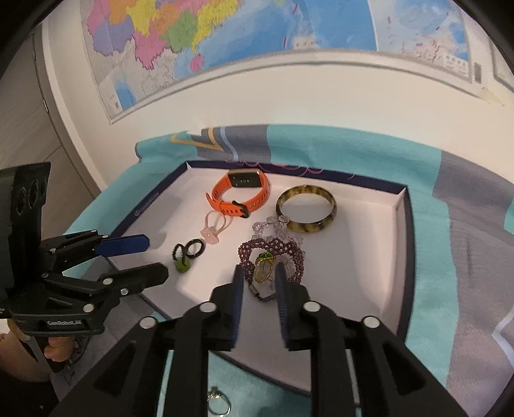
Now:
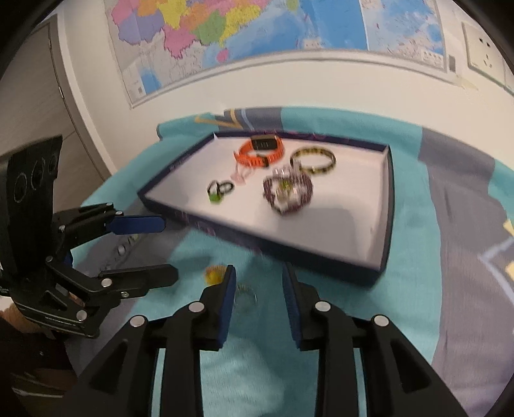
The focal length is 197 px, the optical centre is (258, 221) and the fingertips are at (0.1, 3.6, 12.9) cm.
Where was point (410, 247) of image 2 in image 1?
[424, 336]
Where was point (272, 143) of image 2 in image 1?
[254, 180]
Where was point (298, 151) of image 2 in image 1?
[287, 191]
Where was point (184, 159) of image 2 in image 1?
[151, 200]
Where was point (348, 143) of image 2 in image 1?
[352, 181]
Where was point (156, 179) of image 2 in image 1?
[122, 227]
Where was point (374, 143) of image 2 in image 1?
[385, 181]
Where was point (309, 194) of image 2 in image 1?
[298, 271]
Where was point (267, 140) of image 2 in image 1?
[248, 175]
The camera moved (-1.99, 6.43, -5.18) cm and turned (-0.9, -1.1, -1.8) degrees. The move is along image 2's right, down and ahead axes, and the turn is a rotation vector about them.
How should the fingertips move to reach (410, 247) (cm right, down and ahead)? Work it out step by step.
Match in image 1: (424, 336)
Lens distortion: too large to triangulate
Estimated depth ≈ 13.7 cm
Right of the camera ≈ 13.7 cm
Down from the camera ≈ 2.3 cm
From the fingertips = (right, down, depth) - fingertips = (13.7, 2.3, 13.7) - (0.1, 3.6, 12.9) = (13.6, -1.3, 0.8) cm
Would closing now pinch that exact spot? no
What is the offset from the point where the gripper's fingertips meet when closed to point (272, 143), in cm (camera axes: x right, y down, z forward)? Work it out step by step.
Match in image 1: (254, 180)
Lens distortion: too large to triangulate
Estimated depth ≈ 27.9 cm
Right of the camera ≈ 2.2 cm
Down from the camera ≈ -11.8 cm
From the fingertips = (right, down, depth) - fingertips = (2.2, -11.8, 27.9) - (0.1, 3.6, 12.9) = (2.1, -15.4, 15.0) cm
Would closing now pinch that exact spot? no
